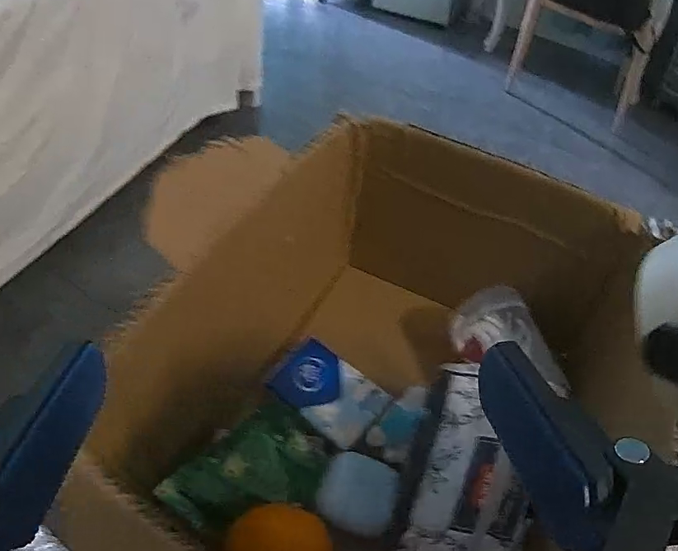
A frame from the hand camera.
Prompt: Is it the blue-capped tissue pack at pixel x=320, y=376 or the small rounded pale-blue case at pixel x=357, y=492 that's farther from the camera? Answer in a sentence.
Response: Of the pair the blue-capped tissue pack at pixel x=320, y=376 and the small rounded pale-blue case at pixel x=357, y=492, the one farther out is the blue-capped tissue pack.

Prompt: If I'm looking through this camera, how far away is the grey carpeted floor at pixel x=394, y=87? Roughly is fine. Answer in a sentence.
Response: In this image, the depth of the grey carpeted floor at pixel x=394, y=87 is roughly 171cm.

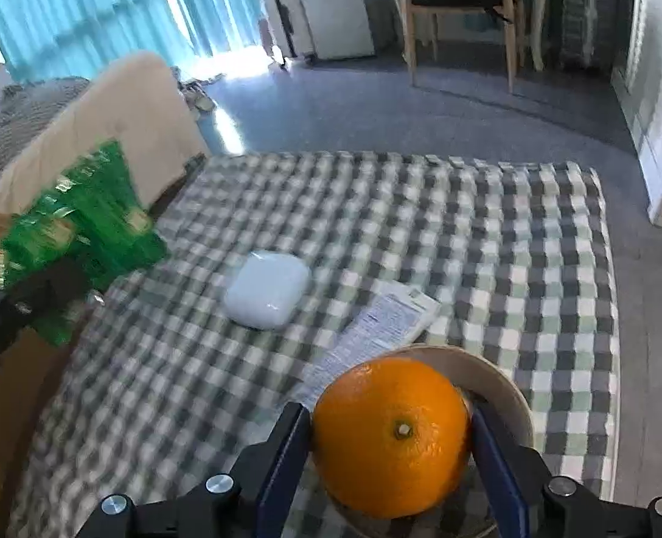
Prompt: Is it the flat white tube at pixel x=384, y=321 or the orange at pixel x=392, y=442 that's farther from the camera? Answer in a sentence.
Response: Of the pair the flat white tube at pixel x=384, y=321 and the orange at pixel x=392, y=442, the one farther out is the flat white tube.

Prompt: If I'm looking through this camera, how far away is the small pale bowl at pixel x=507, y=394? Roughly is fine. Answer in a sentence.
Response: In this image, the depth of the small pale bowl at pixel x=507, y=394 is roughly 12cm.

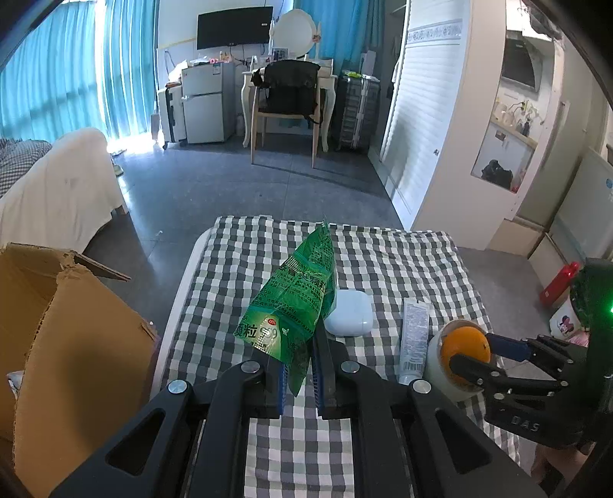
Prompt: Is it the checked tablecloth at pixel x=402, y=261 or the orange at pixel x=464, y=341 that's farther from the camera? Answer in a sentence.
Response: Of the pair the checked tablecloth at pixel x=402, y=261 and the orange at pixel x=464, y=341, the one farther out is the checked tablecloth.

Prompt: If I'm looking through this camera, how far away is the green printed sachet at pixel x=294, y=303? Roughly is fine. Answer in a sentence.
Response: In this image, the depth of the green printed sachet at pixel x=294, y=303 is roughly 9cm.

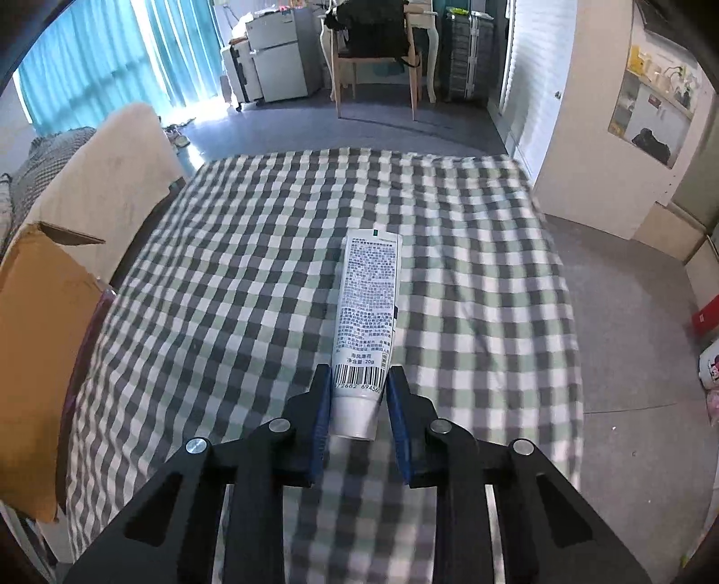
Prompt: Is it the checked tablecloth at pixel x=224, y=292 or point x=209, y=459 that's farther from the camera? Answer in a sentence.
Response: Of the pair the checked tablecloth at pixel x=224, y=292 and point x=209, y=459, the one farther out is the checked tablecloth at pixel x=224, y=292.

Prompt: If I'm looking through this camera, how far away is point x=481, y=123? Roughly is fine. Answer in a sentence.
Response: In this image, the depth of point x=481, y=123 is roughly 131cm.

